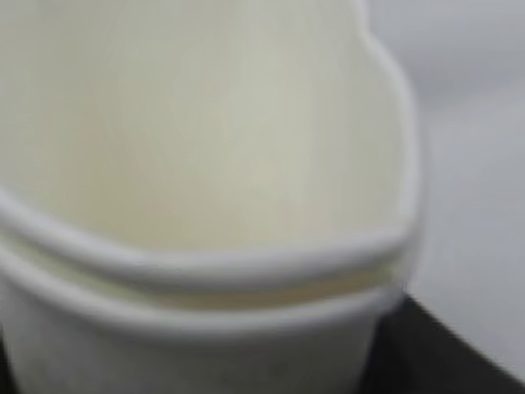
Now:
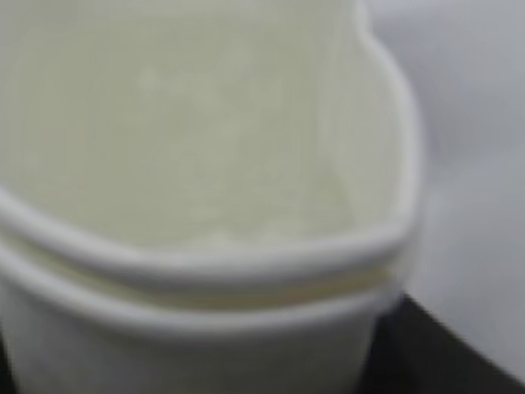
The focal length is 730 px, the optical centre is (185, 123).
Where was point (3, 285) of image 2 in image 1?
on the gripper
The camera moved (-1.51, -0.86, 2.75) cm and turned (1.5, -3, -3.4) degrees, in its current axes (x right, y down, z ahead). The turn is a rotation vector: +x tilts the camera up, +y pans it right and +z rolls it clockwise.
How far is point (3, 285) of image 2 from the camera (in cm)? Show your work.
Match in image 1: it moves with the camera, so can't triangulate
Depth by eye ~ 9.6 cm
